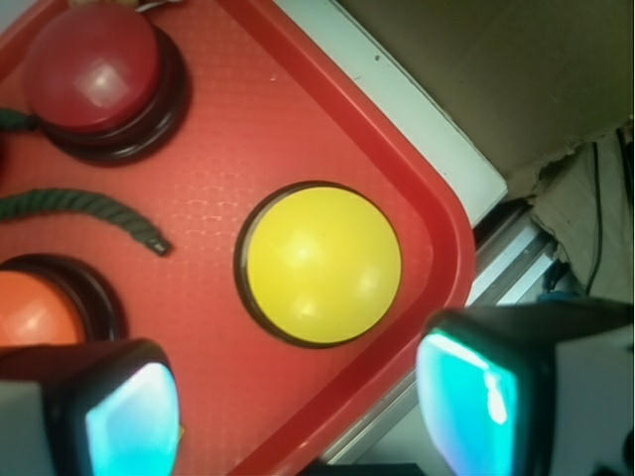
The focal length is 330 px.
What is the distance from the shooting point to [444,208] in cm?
17.1

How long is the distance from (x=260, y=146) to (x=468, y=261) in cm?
13.0

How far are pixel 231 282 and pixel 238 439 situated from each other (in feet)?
0.280

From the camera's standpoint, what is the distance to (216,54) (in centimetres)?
18.8

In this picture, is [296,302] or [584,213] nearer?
[296,302]

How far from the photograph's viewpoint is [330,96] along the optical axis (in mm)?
181

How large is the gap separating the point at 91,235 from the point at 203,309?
74 mm

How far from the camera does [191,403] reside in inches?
6.76

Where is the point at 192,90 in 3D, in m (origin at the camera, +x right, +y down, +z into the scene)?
(-0.063, -0.088, 0.185)

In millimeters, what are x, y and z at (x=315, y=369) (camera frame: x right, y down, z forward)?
(7, 69, 178)

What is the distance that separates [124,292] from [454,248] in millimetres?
178

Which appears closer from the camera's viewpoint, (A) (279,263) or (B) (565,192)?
(A) (279,263)

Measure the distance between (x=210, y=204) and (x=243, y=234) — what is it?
0.109 ft

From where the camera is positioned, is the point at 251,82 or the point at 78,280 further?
the point at 251,82

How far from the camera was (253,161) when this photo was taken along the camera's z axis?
185 millimetres

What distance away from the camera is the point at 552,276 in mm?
201

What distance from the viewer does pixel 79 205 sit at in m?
0.166

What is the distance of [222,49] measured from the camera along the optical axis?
18.9 centimetres

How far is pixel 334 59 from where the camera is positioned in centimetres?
19.6

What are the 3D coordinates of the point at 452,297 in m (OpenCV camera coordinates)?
(0.079, 0.029, 0.169)

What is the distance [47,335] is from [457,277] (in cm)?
19.8
